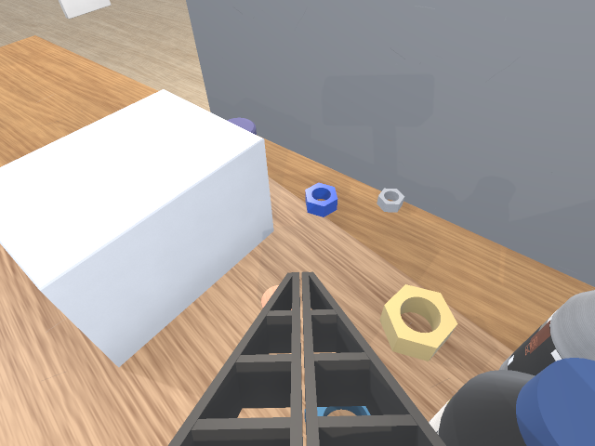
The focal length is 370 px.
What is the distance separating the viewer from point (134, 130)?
24.2 cm

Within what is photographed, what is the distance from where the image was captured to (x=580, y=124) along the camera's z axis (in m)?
0.486

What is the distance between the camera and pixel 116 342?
215mm

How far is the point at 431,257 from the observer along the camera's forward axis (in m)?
0.282

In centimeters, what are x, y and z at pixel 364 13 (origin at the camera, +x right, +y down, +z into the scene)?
(10.6, -32.9, 57.3)

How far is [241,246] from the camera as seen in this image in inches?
10.74

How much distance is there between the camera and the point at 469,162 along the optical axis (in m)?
0.617

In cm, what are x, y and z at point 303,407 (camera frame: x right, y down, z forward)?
(0.3, 10.7, 21.1)

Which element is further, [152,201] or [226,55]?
[226,55]

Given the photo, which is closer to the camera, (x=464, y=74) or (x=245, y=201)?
(x=245, y=201)

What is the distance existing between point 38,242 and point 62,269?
0.082 feet

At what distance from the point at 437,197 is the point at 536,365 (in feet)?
1.834

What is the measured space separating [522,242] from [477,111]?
25.7 cm

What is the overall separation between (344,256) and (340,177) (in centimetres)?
9.6

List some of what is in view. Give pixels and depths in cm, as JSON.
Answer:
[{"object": "box", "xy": [136, 216], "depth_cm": 18.9}, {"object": "nut", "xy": [427, 309], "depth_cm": 24.0}]

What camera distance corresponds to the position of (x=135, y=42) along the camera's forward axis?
7.734 ft

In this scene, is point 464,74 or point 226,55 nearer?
point 464,74

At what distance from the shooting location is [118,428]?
0.674ft
